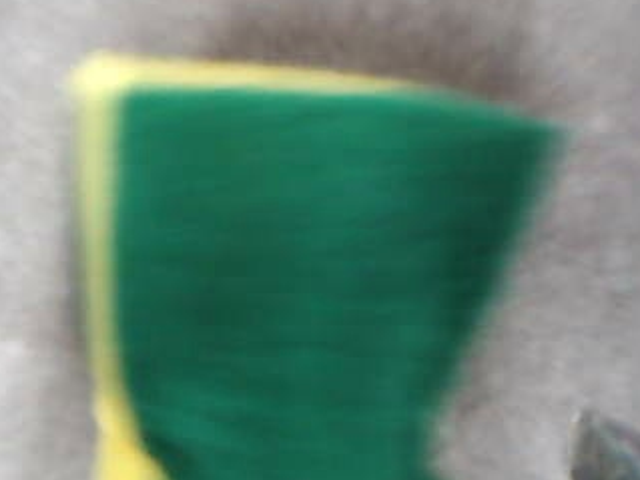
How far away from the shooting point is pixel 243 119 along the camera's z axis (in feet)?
0.419

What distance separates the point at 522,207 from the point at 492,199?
1.1cm

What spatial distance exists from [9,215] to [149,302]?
0.043m

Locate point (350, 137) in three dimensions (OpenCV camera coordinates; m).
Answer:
(0.004, -0.014, 0.128)

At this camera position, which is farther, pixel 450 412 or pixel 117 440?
pixel 450 412

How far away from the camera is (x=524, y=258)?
160 millimetres

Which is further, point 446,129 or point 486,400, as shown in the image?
point 486,400

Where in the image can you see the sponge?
(287, 422)

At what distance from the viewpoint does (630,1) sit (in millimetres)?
157

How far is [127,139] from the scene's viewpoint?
12.9 cm

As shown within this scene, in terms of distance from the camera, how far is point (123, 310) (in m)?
0.133

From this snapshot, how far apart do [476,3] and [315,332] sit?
0.065 m

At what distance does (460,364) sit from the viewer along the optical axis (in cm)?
16.1

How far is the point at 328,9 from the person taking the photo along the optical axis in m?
0.156

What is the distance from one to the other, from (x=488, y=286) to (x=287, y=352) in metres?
0.038

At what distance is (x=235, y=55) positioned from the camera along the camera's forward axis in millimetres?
156

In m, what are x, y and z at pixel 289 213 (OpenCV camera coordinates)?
(-0.004, -0.004, 0.129)
